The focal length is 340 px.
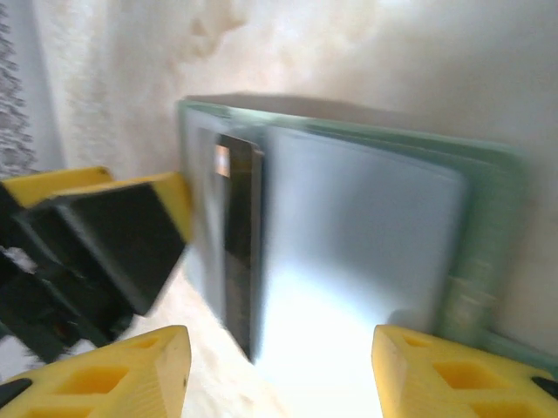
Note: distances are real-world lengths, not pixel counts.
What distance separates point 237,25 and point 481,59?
9.5cm

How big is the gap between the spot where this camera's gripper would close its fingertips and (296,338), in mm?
43

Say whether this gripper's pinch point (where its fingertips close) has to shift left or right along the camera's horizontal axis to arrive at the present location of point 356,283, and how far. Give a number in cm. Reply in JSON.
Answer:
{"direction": "right", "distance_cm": 2.3}

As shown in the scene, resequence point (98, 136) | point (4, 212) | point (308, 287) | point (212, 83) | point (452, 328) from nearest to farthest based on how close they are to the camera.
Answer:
1. point (452, 328)
2. point (308, 287)
3. point (212, 83)
4. point (4, 212)
5. point (98, 136)

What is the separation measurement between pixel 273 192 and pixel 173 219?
0.054m

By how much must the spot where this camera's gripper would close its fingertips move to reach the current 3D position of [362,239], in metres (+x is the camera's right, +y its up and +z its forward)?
(0.023, 0.027, 0.005)

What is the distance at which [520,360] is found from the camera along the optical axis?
74 mm

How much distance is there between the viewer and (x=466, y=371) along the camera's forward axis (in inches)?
2.79

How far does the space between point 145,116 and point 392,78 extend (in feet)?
0.615

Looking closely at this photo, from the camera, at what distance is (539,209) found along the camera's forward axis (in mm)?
67

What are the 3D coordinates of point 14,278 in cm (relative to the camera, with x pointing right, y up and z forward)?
(-10.5, -2.6, 13.4)

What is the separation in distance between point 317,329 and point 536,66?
0.098 metres

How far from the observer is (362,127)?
9.6cm

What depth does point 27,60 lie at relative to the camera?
0.570 m

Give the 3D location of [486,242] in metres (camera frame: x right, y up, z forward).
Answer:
(0.045, -0.007, 0.074)

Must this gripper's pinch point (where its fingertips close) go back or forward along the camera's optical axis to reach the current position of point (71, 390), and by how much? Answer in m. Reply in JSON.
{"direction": "back", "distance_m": 0.027}

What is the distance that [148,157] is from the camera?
0.236 meters

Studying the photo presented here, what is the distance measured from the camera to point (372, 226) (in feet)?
0.312

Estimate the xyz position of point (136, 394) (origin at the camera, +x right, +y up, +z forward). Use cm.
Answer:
(-2.6, -3.4, 6.3)

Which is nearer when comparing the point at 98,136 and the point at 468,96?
the point at 468,96

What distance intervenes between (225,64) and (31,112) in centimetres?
59.6

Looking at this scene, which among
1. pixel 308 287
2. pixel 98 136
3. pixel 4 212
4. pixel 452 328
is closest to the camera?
pixel 452 328

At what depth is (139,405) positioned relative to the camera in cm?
6.4

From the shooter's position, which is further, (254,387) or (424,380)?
(254,387)

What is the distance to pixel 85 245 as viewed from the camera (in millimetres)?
129

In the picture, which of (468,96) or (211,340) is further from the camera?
(211,340)

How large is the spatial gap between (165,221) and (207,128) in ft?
0.152
